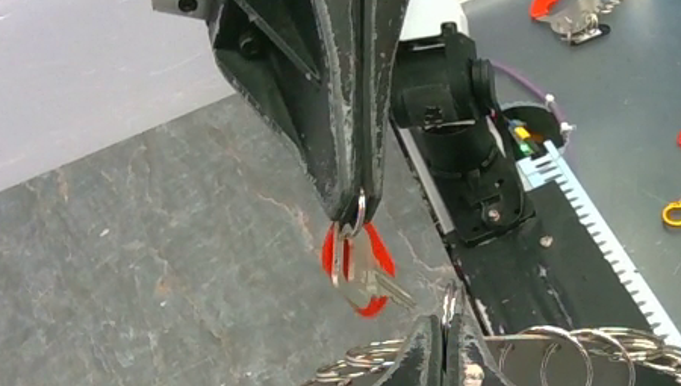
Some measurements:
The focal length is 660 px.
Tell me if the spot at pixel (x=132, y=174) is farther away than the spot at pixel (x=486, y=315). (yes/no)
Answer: Yes
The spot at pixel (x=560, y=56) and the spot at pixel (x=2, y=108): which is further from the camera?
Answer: The spot at pixel (x=2, y=108)
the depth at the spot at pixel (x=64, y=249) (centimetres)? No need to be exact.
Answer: 75 centimeters
